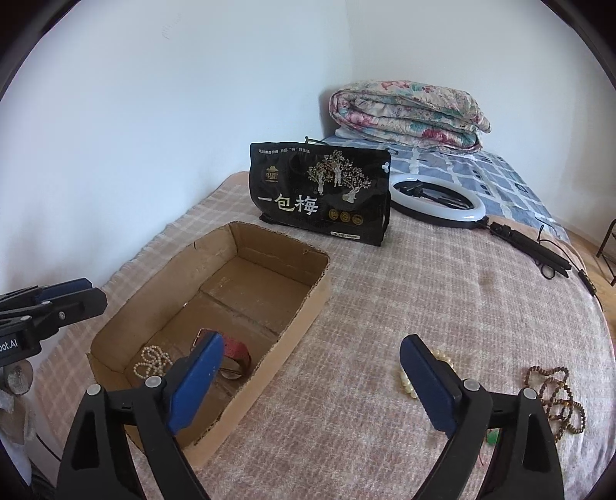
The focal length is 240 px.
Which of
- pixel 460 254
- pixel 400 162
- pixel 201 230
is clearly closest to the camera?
pixel 460 254

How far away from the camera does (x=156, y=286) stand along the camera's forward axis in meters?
0.244

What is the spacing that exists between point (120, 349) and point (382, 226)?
0.390 m

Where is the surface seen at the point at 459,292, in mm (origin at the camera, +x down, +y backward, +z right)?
(34, -273, 202)

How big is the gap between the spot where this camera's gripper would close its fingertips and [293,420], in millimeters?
115

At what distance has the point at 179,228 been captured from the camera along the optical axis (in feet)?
1.424

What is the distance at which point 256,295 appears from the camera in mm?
286

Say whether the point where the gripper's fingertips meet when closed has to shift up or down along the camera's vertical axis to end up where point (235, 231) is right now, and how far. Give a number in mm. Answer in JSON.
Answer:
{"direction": "up", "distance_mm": 87}

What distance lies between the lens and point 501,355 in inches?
7.70

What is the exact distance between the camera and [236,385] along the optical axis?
0.669 ft

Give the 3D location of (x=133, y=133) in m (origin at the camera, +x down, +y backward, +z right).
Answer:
(-0.257, -0.303, -0.338)

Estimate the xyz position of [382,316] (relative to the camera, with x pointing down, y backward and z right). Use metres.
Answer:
(0.056, -0.260, 0.083)

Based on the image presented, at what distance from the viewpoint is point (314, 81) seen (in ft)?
2.677

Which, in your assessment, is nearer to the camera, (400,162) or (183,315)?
(183,315)

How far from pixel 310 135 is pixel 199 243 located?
860mm

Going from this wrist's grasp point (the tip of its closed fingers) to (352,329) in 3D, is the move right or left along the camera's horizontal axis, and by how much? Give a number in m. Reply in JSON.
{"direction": "right", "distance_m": 0.046}

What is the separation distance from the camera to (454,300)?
264mm

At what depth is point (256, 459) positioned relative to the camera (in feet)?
0.505

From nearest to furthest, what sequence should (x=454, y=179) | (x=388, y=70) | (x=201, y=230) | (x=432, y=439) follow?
(x=432, y=439)
(x=201, y=230)
(x=454, y=179)
(x=388, y=70)

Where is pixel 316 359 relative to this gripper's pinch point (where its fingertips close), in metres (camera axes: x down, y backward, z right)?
(0.057, -0.099, 0.005)

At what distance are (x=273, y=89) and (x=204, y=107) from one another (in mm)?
311

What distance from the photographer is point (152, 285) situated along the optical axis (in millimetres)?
239

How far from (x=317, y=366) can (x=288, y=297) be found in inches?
3.71

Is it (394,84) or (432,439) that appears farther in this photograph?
(394,84)

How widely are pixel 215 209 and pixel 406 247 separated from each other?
0.399 meters

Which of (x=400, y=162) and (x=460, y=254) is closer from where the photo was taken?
(x=460, y=254)

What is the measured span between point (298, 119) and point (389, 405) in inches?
37.64
